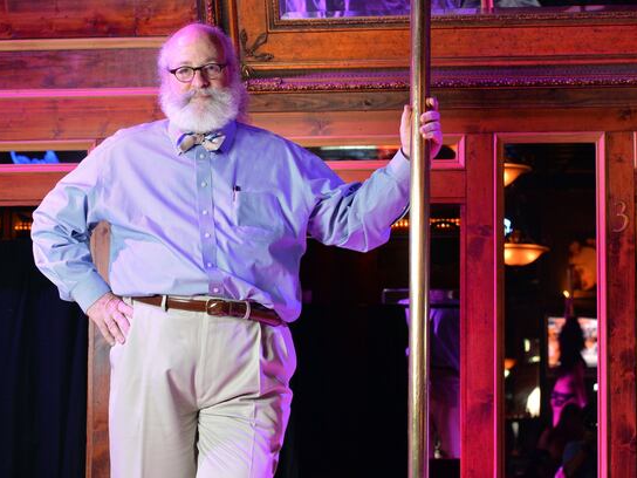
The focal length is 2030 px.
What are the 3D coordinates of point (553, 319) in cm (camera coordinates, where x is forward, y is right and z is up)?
(1352, 156, -53)

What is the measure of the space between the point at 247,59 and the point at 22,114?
3.51 feet

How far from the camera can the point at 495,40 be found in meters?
8.07

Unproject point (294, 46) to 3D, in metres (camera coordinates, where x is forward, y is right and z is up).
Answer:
(8.21, -0.10, 0.78)

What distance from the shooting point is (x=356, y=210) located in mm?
5317

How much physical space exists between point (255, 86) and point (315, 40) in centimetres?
32

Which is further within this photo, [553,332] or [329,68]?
[553,332]

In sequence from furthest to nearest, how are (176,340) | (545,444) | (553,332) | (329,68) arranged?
(553,332)
(545,444)
(329,68)
(176,340)

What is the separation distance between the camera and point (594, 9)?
797 centimetres

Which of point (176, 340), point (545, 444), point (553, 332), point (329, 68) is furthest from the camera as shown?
point (553, 332)

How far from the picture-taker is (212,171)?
5280mm

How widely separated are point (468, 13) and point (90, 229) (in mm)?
2754

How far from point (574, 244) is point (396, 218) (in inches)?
336

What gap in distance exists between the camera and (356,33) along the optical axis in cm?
817

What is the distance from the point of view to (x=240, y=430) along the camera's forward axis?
4972 millimetres

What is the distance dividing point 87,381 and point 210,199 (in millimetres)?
3517

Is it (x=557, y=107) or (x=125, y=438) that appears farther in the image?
(x=557, y=107)

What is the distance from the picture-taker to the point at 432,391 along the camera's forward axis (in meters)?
9.29

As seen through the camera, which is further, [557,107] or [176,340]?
[557,107]

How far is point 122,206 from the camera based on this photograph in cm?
532

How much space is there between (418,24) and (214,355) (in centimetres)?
101

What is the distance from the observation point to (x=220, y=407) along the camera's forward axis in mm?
5030

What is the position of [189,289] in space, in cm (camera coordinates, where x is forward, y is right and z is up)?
(500, -32, -13)
